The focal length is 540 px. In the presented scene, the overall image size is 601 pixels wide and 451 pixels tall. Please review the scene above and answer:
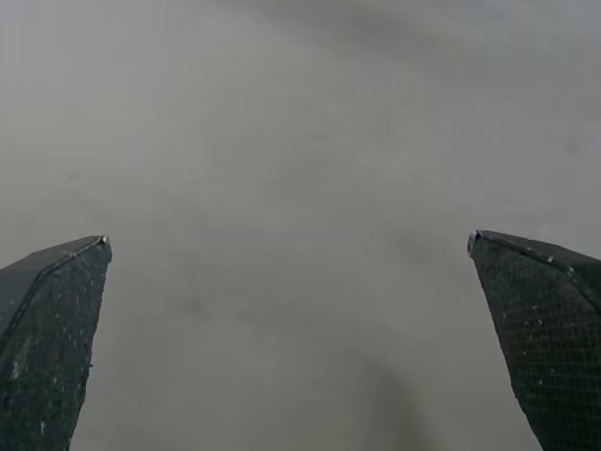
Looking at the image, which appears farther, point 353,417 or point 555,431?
point 353,417

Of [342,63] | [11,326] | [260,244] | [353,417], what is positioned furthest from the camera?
[342,63]

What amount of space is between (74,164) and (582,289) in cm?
13.4

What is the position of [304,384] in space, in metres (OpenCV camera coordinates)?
(0.001, 0.035, 0.118)

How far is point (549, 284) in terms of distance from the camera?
7.9 centimetres

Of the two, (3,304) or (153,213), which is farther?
(153,213)

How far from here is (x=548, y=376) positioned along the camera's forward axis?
8.0cm

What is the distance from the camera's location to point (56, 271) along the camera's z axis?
0.074 metres

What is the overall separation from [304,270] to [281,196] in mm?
25

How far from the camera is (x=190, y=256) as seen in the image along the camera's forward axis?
0.447ft

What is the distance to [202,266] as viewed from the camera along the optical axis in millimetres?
135

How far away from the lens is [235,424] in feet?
0.359

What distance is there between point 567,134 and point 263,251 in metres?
0.107

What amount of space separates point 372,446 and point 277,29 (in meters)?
0.148

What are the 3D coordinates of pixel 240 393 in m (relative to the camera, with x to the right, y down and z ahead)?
(-0.013, 0.036, 0.115)

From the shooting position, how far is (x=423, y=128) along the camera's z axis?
171 millimetres

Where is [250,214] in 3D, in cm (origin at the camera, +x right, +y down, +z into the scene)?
(-1.4, -0.3, 14.6)

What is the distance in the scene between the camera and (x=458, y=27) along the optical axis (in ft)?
0.672

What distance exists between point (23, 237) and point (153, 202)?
0.035 meters

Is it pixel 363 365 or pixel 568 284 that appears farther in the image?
pixel 363 365

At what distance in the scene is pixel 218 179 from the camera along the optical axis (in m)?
0.153

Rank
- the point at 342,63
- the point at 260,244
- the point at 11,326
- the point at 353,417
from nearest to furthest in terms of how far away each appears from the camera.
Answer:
the point at 11,326, the point at 353,417, the point at 260,244, the point at 342,63

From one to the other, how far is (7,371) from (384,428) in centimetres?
7.9
